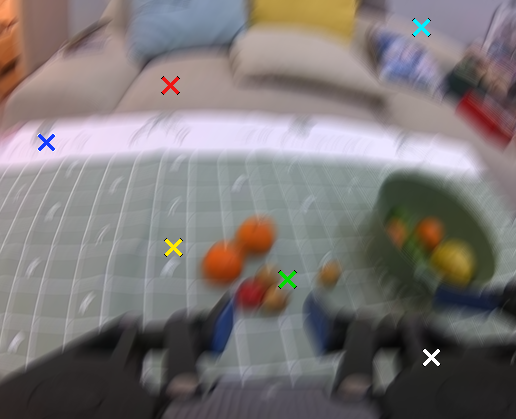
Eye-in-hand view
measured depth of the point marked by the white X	6.0 cm.
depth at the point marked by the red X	68.9 cm.
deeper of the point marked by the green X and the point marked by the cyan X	The point marked by the cyan X.
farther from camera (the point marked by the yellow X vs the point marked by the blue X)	The point marked by the blue X.
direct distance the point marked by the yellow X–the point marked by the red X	52.6 cm.
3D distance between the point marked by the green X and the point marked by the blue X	53.8 cm.
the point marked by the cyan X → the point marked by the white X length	178.3 cm.
